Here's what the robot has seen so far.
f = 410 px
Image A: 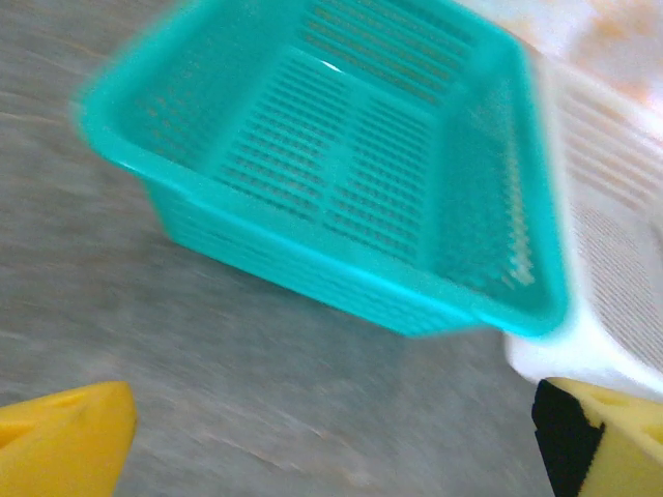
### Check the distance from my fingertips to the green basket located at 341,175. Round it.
28 cm

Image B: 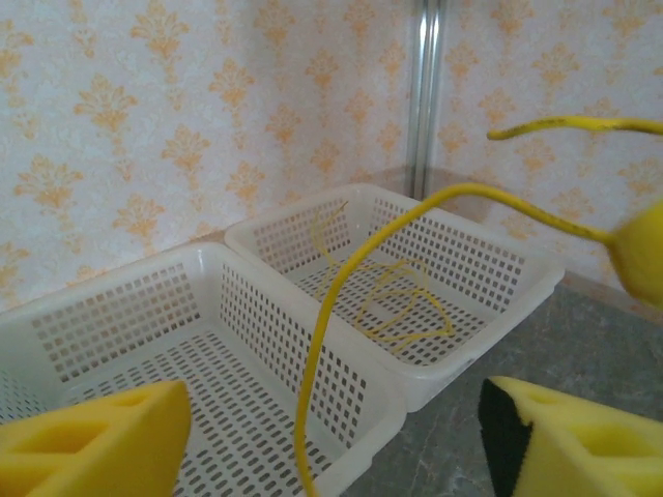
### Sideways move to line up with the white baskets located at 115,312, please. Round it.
Left: 25 cm

